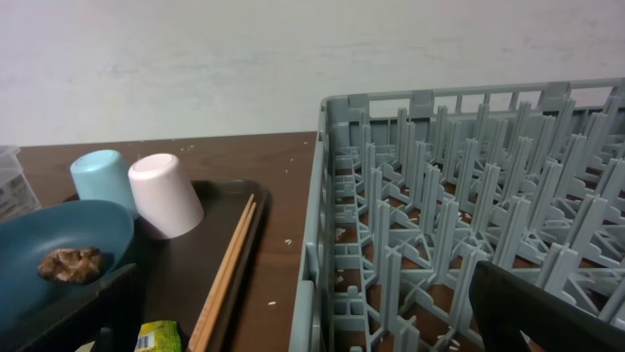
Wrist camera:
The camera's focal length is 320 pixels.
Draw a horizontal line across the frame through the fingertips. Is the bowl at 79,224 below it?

No.

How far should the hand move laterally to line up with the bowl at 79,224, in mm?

Best guess: 272 millimetres left.

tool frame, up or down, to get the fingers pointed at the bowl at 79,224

Move the gripper down.

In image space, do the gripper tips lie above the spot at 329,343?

Yes.

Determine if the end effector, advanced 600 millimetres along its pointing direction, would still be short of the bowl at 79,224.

No.

